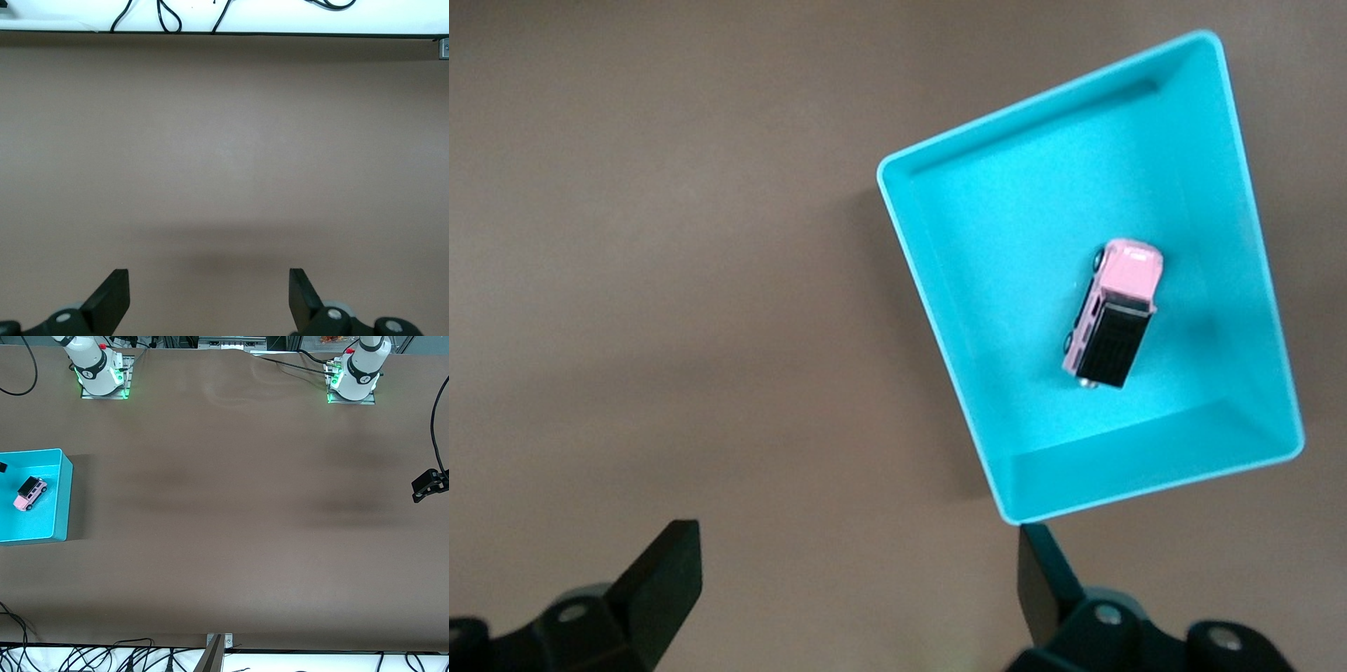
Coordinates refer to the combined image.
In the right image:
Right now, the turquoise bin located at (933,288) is 320 millimetres from the gripper tips.
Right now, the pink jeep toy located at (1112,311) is 348 millimetres from the gripper tips.
